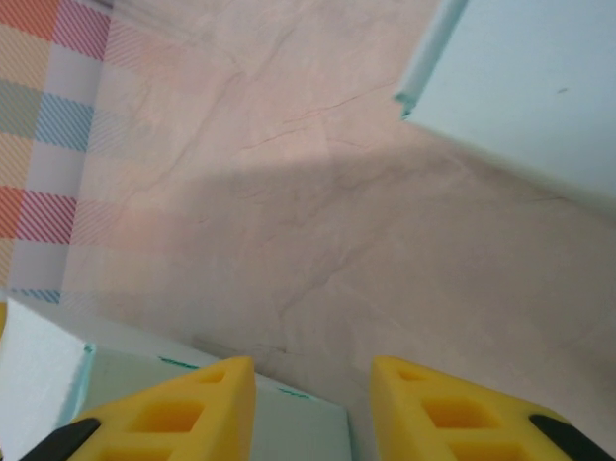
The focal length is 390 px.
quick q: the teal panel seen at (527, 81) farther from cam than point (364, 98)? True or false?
false

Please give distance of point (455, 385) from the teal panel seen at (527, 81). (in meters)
about 0.060 m

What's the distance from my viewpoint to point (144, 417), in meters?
about 0.068 m

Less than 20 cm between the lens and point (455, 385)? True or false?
true

